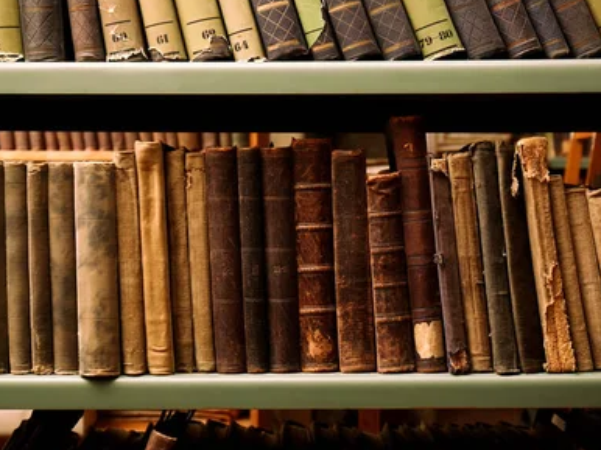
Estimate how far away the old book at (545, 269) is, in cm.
91.2
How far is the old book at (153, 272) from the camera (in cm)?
91.7
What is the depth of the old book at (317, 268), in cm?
93.1
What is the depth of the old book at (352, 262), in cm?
92.7
